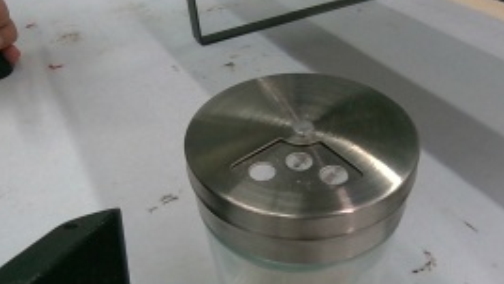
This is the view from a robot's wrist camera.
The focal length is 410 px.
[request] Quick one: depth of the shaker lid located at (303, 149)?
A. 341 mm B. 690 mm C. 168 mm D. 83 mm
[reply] D. 83 mm
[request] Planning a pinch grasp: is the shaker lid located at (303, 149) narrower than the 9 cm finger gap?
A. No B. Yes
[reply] B. Yes
